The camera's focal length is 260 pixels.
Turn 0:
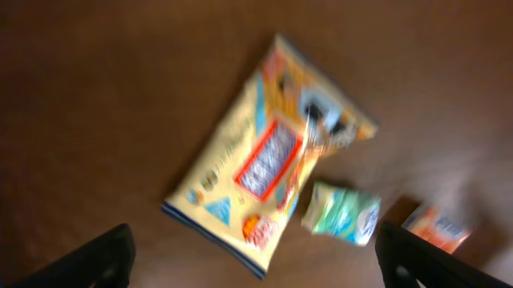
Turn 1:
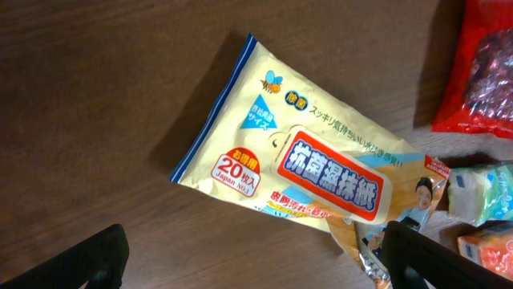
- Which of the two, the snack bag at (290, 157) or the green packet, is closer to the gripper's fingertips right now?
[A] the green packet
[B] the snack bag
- B
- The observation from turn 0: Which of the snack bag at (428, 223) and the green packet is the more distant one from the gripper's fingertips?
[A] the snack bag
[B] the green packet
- A
